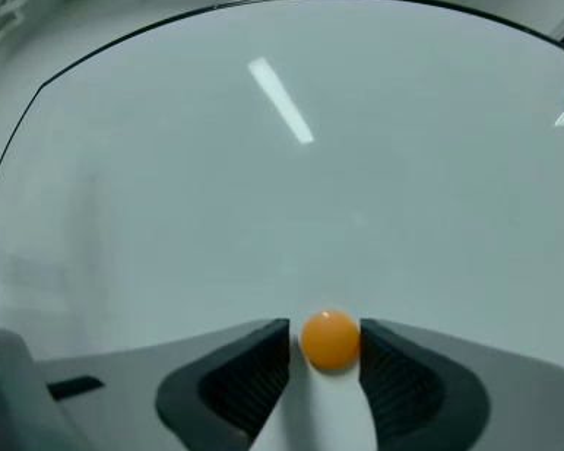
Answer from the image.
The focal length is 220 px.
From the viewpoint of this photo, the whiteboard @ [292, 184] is 5.7 inches away.
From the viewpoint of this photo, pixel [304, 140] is 6.0 inches away.
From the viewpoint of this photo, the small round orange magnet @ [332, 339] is 4.2 inches away.
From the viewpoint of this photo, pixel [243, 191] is 6.0 inches away.
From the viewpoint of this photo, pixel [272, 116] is 6.5 inches away.
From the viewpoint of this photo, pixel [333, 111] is 6.1 inches away.
